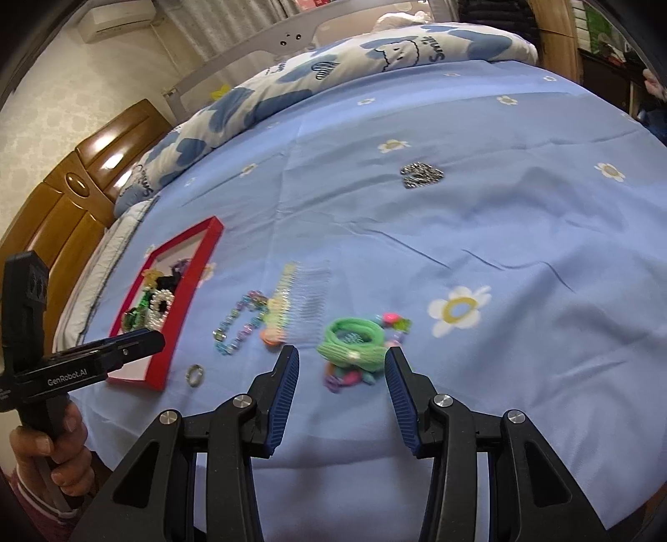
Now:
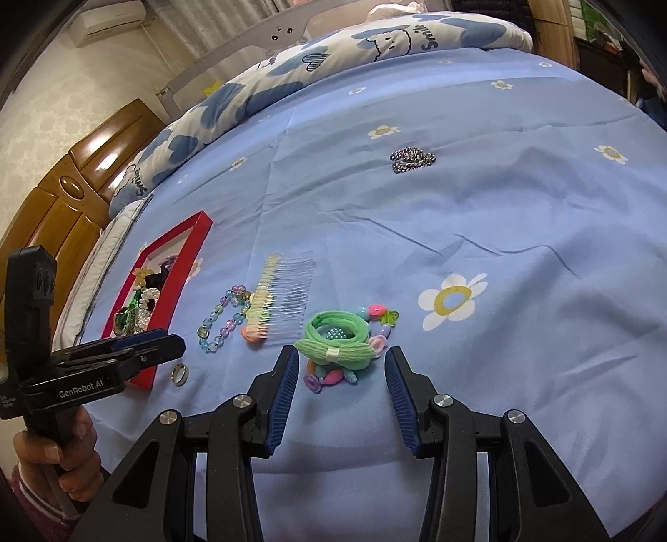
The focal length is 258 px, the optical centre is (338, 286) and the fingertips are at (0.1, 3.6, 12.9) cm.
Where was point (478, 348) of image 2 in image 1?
[481, 353]
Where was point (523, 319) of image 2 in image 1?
[522, 328]
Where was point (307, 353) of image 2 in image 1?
[327, 355]
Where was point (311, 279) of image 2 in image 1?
[327, 287]
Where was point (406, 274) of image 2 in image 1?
[418, 286]
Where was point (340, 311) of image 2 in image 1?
[358, 318]
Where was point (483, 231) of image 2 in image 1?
[488, 247]
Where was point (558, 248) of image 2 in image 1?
[555, 265]
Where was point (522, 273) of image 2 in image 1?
[521, 287]
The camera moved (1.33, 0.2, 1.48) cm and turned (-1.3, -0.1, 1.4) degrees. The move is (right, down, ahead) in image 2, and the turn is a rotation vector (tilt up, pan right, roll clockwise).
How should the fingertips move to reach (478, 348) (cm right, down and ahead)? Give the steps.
Same point in image 1: (481, 353)
Lens distortion: too large to triangulate
Depth ≈ 12.0 cm
Right of the camera ≈ 7.4 cm
Down from the camera ≈ 3.3 cm
From the fingertips = (right, down, depth) - fingertips = (7.4, 3.3, 12.0) - (0.1, 3.6, 12.9) = (7.3, -0.3, -0.9) cm
Between the fingers? no
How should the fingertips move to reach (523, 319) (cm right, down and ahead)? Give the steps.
Same point in image 1: (522, 328)
Lens distortion: too large to triangulate
Depth ≈ 11.5 cm
Right of the camera ≈ 10.3 cm
Down from the camera ≈ 1.8 cm
From the fingertips = (right, down, depth) - fingertips = (10.3, 1.8, 11.5) - (0.1, 3.6, 12.9) = (10.2, -1.8, -1.4) cm
Between the fingers? no
